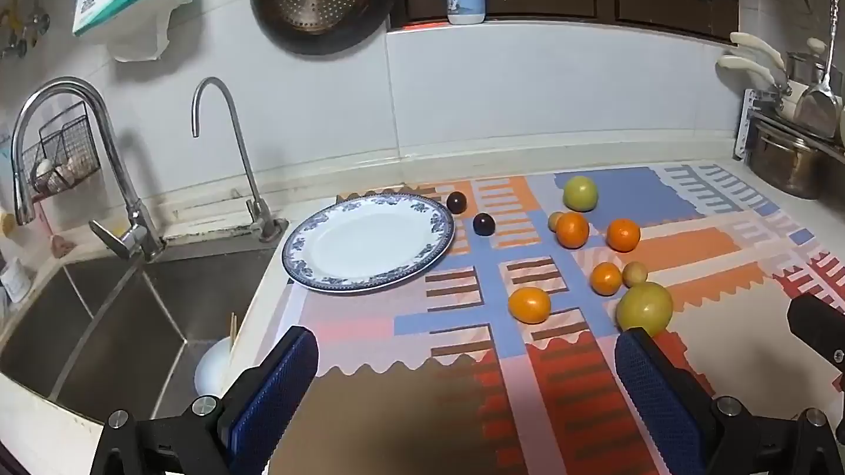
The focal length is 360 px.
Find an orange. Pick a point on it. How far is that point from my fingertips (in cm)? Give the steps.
Where the fingertips would meet: pixel (465, 321), depth: about 13.1 cm
Orange: pixel (570, 227), depth: about 39.0 cm
Ahead = object depth - fingertip depth = 39.0 - 13.1 = 25.9 cm
Right of the fingertips: about 11.6 cm
Down from the fingertips: about -3.5 cm
Distance = sqrt(ahead^2 + right^2 + down^2) = sqrt(25.9^2 + 11.6^2 + (-3.5)^2) = 28.6 cm
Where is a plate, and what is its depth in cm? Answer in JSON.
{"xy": [364, 243], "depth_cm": 43.7}
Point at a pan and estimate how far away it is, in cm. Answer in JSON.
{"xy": [318, 4], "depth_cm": 39.0}
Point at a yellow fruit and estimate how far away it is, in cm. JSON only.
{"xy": [645, 306], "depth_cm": 26.5}
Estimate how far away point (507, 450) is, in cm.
21.1
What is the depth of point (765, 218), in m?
0.43
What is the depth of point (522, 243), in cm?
42.1
